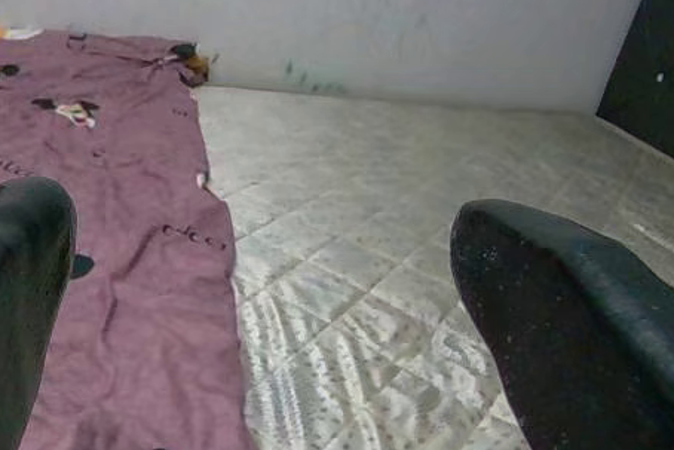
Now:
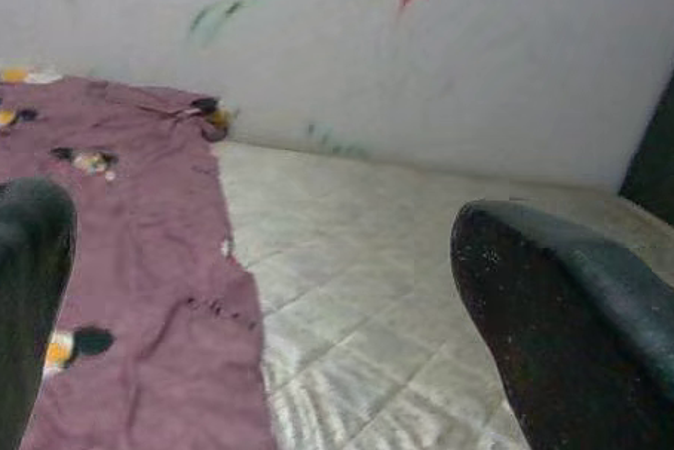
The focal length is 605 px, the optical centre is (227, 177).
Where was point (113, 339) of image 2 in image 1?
[92, 264]
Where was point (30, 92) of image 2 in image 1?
[10, 48]
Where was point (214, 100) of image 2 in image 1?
[191, 45]
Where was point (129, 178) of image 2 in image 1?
[109, 124]
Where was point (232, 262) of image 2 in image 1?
[206, 192]
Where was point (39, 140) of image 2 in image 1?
[21, 93]
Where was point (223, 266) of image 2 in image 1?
[197, 196]
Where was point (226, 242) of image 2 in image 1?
[201, 175]
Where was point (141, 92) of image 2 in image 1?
[120, 42]
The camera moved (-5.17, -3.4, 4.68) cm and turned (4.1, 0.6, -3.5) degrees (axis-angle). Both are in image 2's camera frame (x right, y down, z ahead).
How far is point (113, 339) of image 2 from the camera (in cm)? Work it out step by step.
Same point in image 1: (92, 264)
Lens distortion: small
With the camera's turn undone = (92, 264) rotated by (-4.1, -0.6, 3.5) degrees = (77, 300)
Disparity in y = 300 - 339 = -39 px
Pixels from centre = 300 - 177 = 123 px
Depth = (focal length * move down - pixels from centre * move ahead) / disparity = (605 * (-3.4) - 123 * 4.68) / (-39) = (-2057 - 575.64) / (-39) = -2632.64 / (-39) = 67.5 cm
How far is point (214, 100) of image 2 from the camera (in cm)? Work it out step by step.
Same point in image 1: (191, 45)
Lens distortion: small
With the camera's turn undone = (191, 45) rotated by (-4.1, -0.6, 3.5) degrees = (192, 88)
Disparity in x = 192 - 214 = -22 px
Pixels from centre = 192 - 227 = -35 px
Depth = (focal length * move right - pixels from centre * move ahead) / disparity = (605 * (-5.17) - (-35) * 4.68) / (-22) = (-3127.85 - (-163.8)) / (-22) = -2964.05 / (-22) = 134.7 cm
